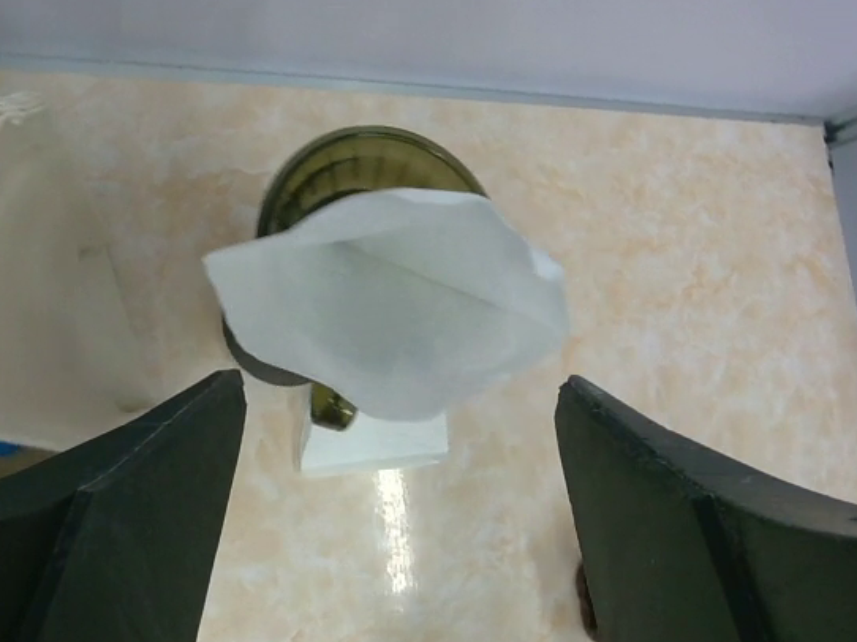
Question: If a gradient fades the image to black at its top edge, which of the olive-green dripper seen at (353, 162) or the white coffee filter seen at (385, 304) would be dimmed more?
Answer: the olive-green dripper

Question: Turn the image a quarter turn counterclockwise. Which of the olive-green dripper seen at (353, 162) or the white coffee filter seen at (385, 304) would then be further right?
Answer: the white coffee filter

